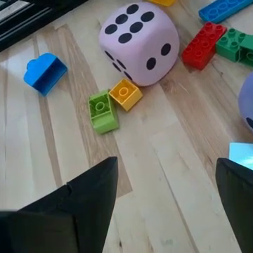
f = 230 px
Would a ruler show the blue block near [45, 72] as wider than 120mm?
No

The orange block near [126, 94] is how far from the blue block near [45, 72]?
157mm

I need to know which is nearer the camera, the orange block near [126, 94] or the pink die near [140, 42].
The pink die

